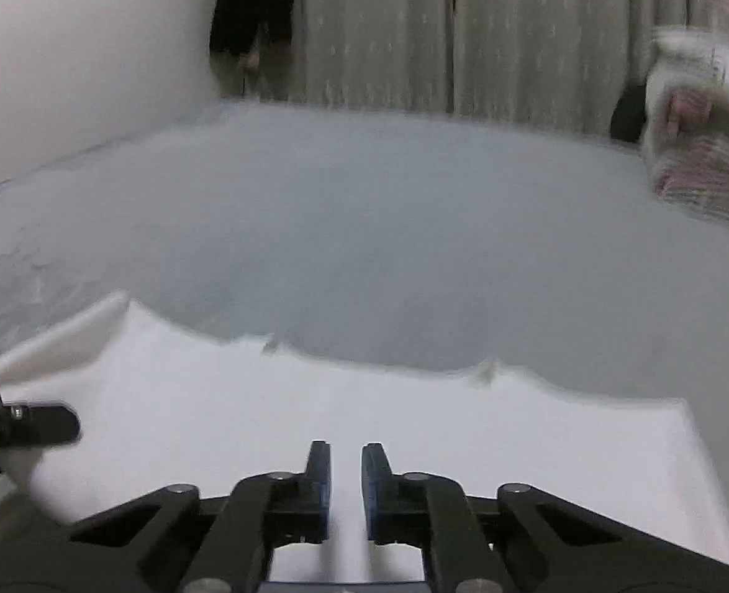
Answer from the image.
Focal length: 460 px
Camera distance of the surface at column 268, row 225?
A. 13.2 inches
B. 40.2 inches
C. 27.7 inches
D. 19.1 inches
D.
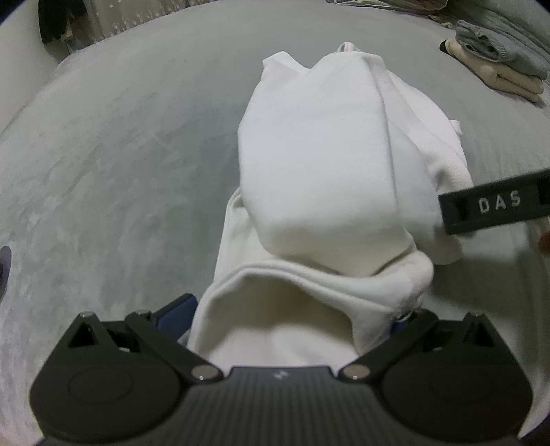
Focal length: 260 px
Camera distance of the surface at column 327, row 279?
A. 7.1 inches
B. 3.6 inches
B.
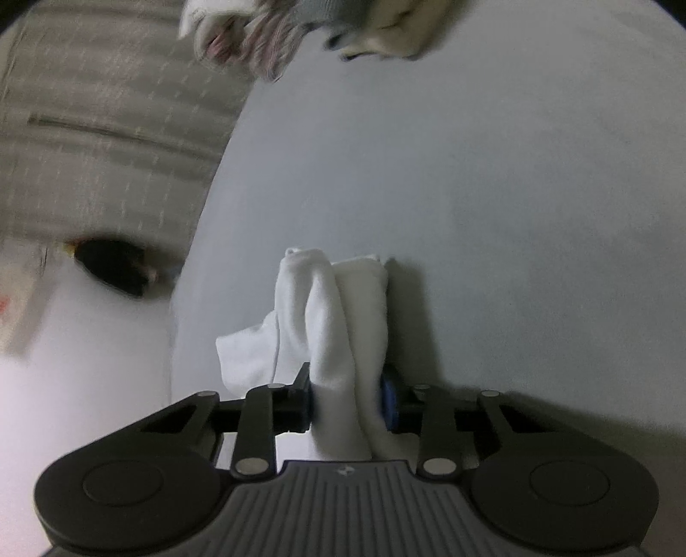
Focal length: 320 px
Camera distance of the surface at column 335, row 358?
A. 4.9 inches
B. 8.8 inches
A.
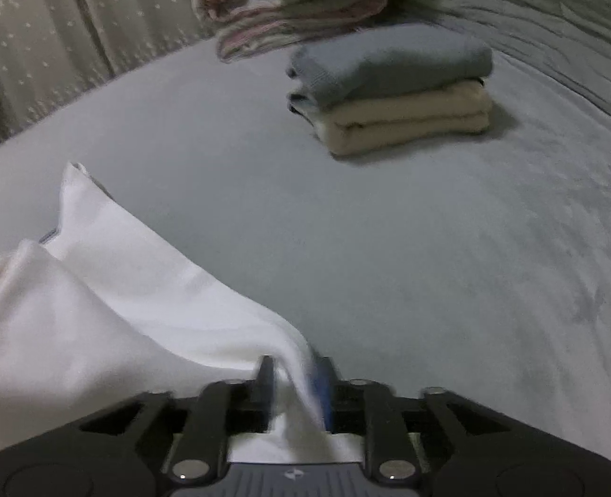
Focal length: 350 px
Camera distance of the surface at column 259, row 30?
A. 29.8 inches
B. 14.2 inches
A.
